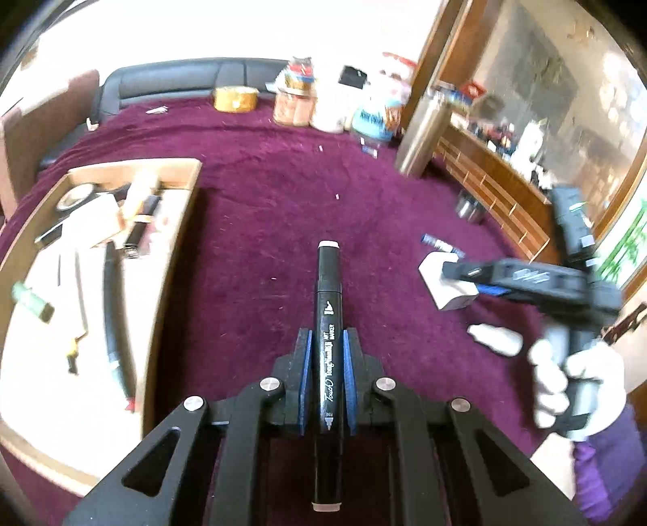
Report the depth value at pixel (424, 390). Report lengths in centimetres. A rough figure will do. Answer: 17 cm.
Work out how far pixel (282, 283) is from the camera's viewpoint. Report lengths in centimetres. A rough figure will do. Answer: 20 cm.
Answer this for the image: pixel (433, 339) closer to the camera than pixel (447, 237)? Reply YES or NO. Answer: YES.
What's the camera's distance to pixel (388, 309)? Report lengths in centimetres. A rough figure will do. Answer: 21 cm.
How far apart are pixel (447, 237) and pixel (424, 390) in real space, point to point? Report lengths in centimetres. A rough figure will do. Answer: 23 cm.
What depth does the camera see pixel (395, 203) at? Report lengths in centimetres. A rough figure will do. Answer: 34 cm.
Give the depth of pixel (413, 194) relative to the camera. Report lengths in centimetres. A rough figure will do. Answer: 38 cm.
